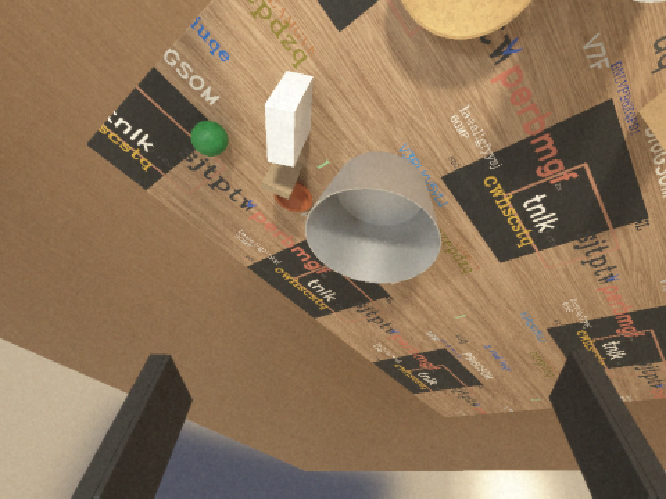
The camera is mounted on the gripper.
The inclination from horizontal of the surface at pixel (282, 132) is 0°.
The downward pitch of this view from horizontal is 40°.
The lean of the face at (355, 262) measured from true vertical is 11°.
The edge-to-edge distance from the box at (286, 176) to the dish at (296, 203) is 1.1 cm.
